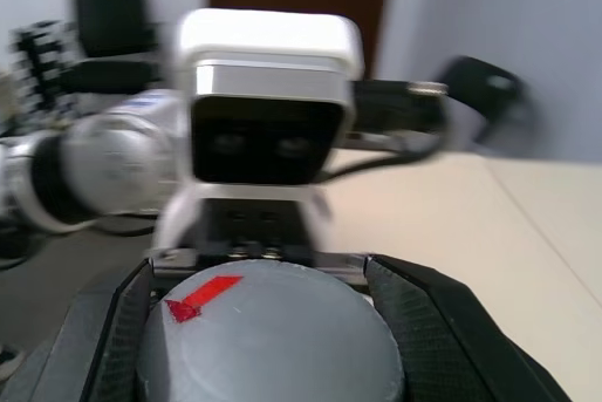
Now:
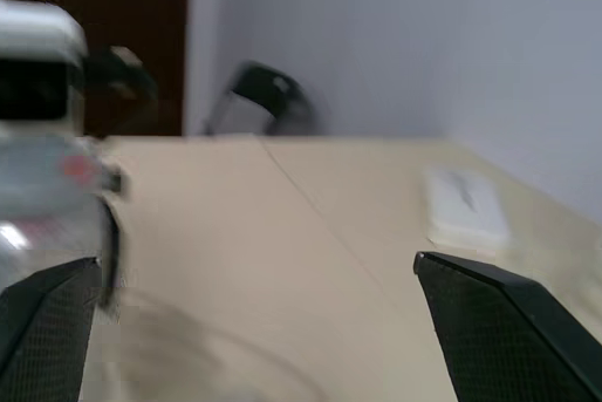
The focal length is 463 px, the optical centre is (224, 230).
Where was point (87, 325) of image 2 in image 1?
on the gripper
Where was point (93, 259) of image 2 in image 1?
on the gripper
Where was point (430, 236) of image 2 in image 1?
out of view
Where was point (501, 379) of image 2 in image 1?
on the gripper
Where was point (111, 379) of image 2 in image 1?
out of view
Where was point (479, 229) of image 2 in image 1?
out of view
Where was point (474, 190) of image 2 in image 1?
out of view
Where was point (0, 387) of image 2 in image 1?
on the gripper
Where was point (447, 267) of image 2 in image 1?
on the gripper
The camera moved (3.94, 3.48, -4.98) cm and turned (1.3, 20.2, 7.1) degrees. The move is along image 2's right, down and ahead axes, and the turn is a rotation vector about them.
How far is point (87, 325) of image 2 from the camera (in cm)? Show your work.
In image 1: it moves with the camera, so can't triangulate
Estimated depth ~ 9.3 cm
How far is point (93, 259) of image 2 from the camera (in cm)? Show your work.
In image 1: it moves with the camera, so can't triangulate
Estimated depth ~ 9.8 cm
